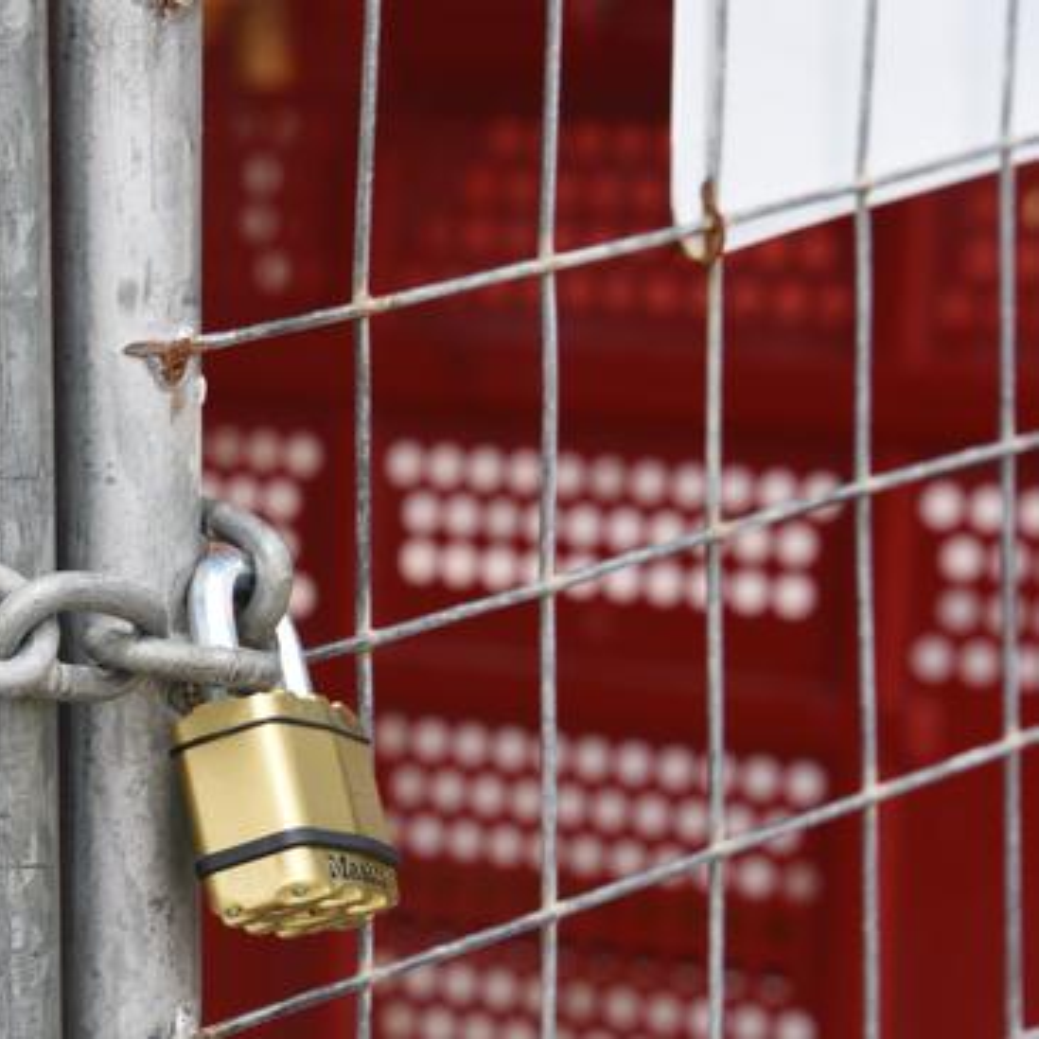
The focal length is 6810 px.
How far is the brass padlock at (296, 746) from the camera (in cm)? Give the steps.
Edges: (226, 547), (311, 936)
Physical size ≈ 8.9 cm
Size in the image = √((311 - 226)² + (936 - 547)²) = 398 px
Depth = focal length · physical size / size in the image = 6810 · 8.9 / 398 = 152.3 cm
